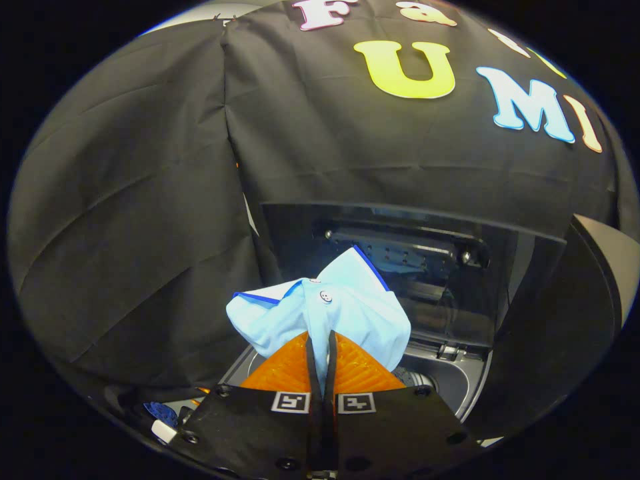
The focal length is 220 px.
Depth of the point at (365,88) from the viewer, in inches? Return JSON.
=> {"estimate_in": 20.6}
Estimate the distance that separates the point at (365,88) and the point at (483,135). Use inches. Return JSON.
=> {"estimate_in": 16.3}
How far away does the point at (345,89) sit from the point where this was shot, in inches? Return JSON.
=> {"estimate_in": 21.1}
At what distance from the camera does the point at (507,227) appear, in inches? Return JSON.
=> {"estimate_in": 5.5}
